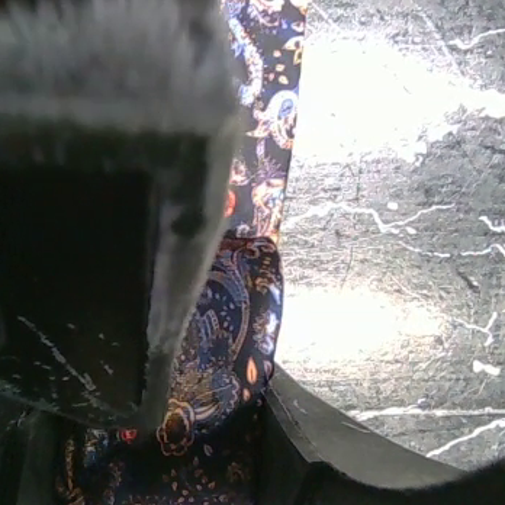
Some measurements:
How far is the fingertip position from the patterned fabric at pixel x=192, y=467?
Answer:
0.046 m.
